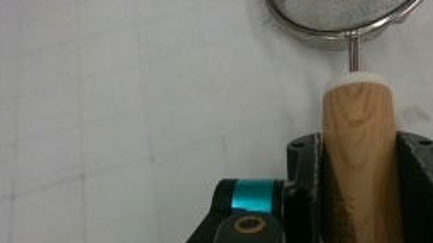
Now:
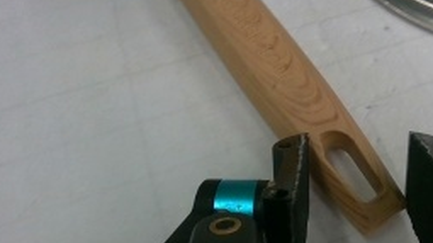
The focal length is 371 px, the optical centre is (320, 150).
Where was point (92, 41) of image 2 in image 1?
out of view
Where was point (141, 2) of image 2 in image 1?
out of view
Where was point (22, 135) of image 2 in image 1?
[165, 0]
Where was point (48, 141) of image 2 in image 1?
[184, 5]
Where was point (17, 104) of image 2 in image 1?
out of view
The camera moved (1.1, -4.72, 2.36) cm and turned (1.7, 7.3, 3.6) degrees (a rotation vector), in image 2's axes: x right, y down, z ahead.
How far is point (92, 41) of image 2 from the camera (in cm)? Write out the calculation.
Same point in image 1: out of view, so can't triangulate
Depth by eye: about 13.5 cm
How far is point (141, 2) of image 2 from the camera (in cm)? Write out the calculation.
Same point in image 1: out of view, so can't triangulate
Depth by eye: about 14.3 cm
